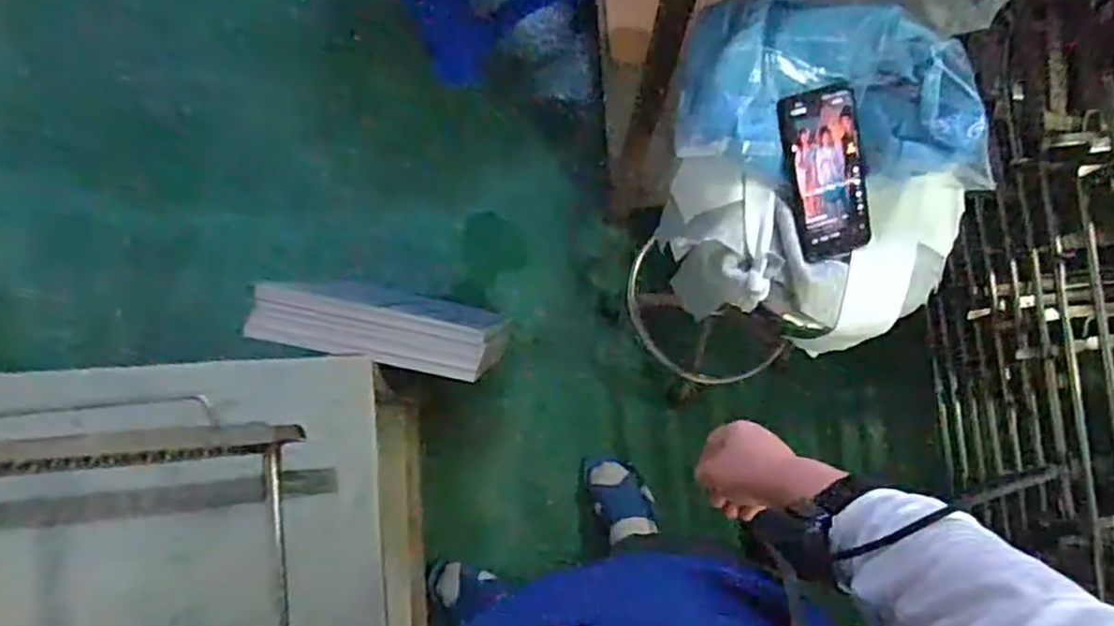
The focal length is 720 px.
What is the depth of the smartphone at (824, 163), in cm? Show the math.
Edges: (815, 88), (841, 259)
Physical size across the view ≈ 17.2 cm
Size in pixels = √((841 - 815)² + (259 - 88)²) = 173 px
Distance from the camera = focal length · physical size / size in pixels = 720 · 17.2 / 173 = 71.6 cm
